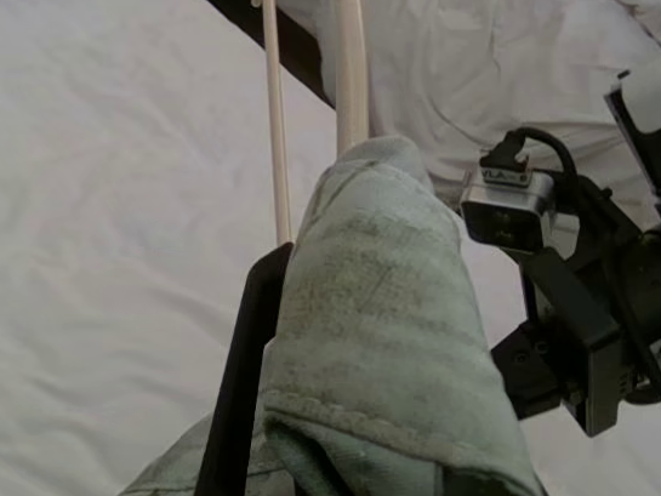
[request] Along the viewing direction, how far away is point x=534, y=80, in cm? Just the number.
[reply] 114.0
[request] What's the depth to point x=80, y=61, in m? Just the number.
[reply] 0.823
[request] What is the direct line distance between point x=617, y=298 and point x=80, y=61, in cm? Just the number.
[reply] 65.7
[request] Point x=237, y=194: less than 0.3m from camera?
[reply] No.
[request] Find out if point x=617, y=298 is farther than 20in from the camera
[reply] No.
